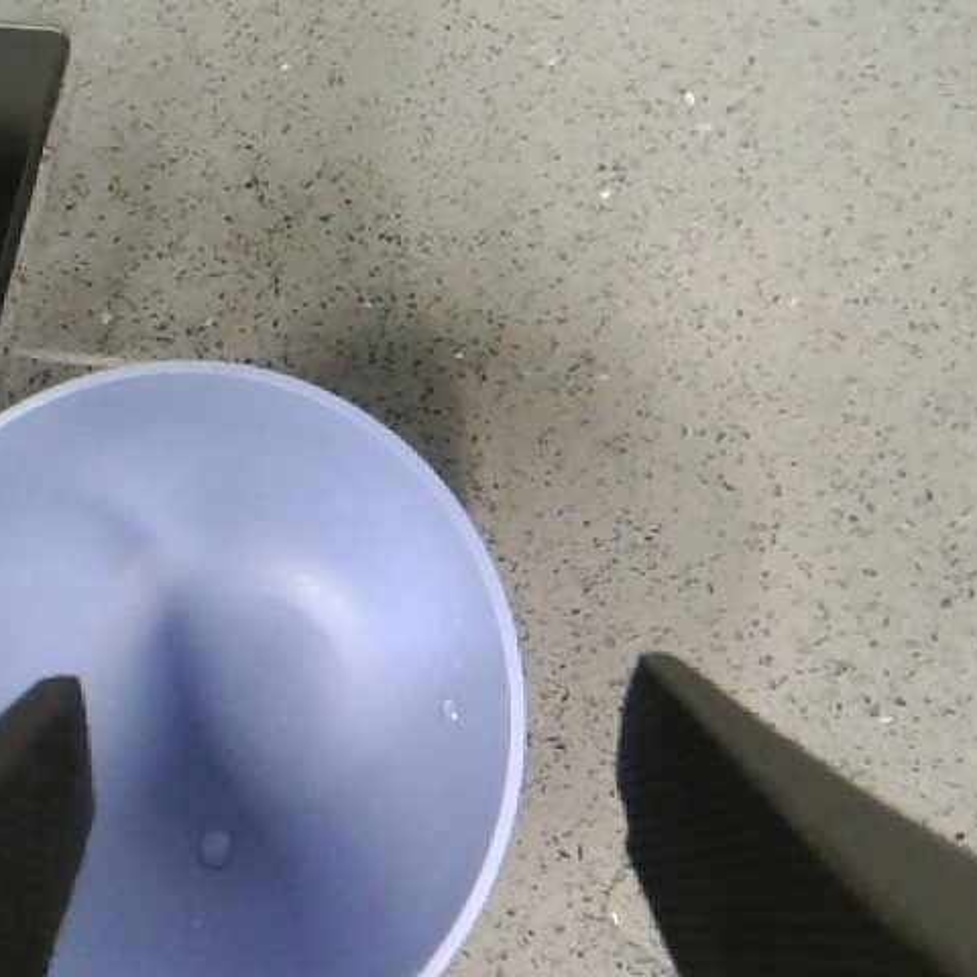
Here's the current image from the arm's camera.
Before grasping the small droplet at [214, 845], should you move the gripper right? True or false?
false

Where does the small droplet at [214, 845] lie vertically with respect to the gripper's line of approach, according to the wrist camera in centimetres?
down by 10.4 centimetres

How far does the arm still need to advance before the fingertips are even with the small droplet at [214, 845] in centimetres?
about 10.1 centimetres

